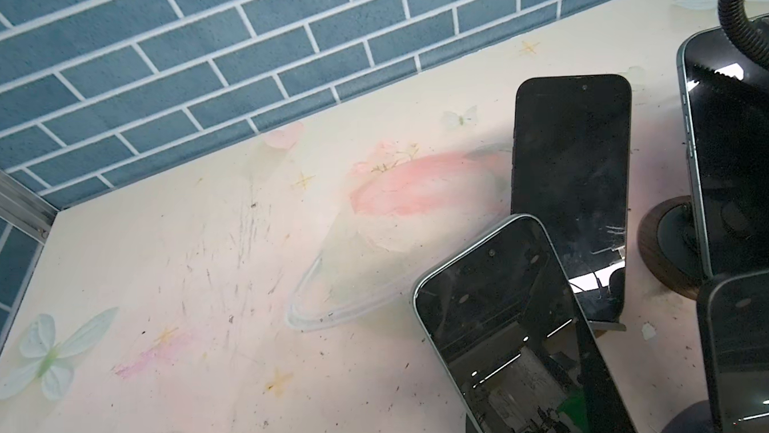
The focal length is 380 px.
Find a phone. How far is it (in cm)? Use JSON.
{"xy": [495, 304], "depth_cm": 17.6}
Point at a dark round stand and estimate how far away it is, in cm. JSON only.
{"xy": [667, 239], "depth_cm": 30.3}
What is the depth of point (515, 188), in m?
0.26
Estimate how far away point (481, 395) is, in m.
0.18
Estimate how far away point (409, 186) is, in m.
0.41
